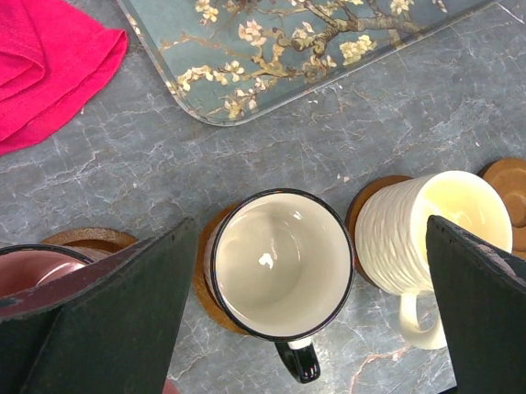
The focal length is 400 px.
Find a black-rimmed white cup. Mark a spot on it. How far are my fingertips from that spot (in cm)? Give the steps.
Where the fingertips would meet: pixel (309, 224), depth ~ 14.9 cm
Black-rimmed white cup: pixel (282, 266), depth ~ 32.9 cm
Ahead = object depth - fingertip depth = 32.9 - 14.9 = 18.0 cm
Right of the fingertips ~ -2.5 cm
Down from the fingertips ~ 5.7 cm
Total distance = sqrt(ahead**2 + right**2 + down**2) = sqrt(18.0**2 + (-2.5)**2 + 5.7**2) = 19.0 cm
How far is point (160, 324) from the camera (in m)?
0.112
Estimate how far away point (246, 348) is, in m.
0.316
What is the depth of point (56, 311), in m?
0.068
